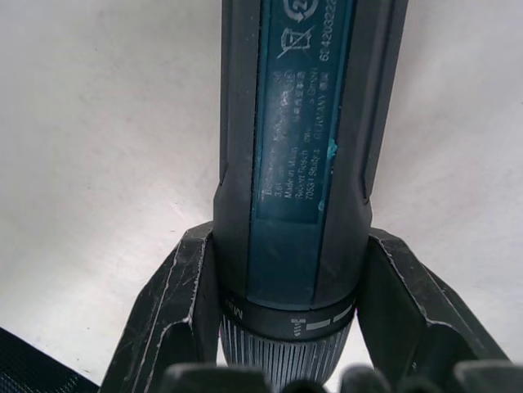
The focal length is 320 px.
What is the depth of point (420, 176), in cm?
9.4
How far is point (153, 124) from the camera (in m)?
0.096
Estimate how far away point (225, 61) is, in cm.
6.3
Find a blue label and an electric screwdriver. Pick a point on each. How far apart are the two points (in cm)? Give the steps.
Blue label: at (304, 32), depth ~ 5.6 cm
Electric screwdriver: at (309, 65), depth ~ 5.7 cm
Offset in the image plane ~ 0.5 cm
Depth offset = 5.7 - 5.6 = 0.1 cm
Total distance = sqrt(offset in the image plane**2 + depth offset**2) = sqrt(0.5**2 + 0.1**2) = 0.5 cm
